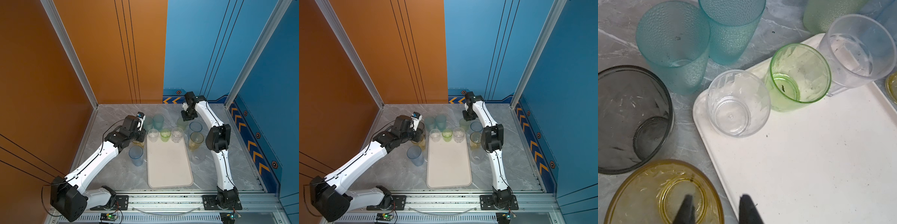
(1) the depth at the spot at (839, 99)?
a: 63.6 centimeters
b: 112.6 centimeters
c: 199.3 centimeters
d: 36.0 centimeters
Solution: d
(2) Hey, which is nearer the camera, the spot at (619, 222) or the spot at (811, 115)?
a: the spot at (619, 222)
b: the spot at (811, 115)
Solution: a
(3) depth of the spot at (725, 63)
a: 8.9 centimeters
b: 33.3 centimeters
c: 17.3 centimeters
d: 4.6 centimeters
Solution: b
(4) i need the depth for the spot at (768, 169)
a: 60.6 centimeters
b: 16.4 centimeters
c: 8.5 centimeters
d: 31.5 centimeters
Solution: d
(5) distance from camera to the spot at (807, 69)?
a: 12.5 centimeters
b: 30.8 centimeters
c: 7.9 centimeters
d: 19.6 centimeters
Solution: b
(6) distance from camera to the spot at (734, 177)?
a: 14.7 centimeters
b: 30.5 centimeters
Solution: b
